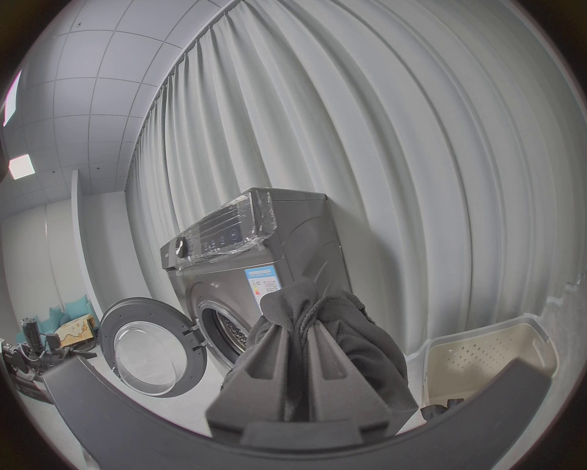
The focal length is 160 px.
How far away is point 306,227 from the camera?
14.93 inches

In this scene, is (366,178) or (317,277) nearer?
(317,277)

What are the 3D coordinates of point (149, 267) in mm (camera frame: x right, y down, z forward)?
(-2564, 588, 2180)

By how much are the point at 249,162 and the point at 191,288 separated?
2.226 ft

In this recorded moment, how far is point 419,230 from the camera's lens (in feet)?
1.68

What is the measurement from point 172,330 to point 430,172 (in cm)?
109.8

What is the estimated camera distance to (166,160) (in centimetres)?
116.4

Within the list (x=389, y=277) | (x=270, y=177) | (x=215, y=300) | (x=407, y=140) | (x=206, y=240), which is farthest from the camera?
(x=270, y=177)

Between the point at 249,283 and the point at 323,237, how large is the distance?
0.26 metres

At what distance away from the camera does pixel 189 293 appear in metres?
0.48

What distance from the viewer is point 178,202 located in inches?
44.70

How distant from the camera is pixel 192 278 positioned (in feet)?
1.34

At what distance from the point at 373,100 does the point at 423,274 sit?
0.73m

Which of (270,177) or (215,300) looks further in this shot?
(270,177)

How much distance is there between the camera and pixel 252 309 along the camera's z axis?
0.31 meters

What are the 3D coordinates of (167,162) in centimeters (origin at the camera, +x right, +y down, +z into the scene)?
(-114.8, -65.4, 112.1)

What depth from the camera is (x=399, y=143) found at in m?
0.49

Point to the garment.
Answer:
[343,333]
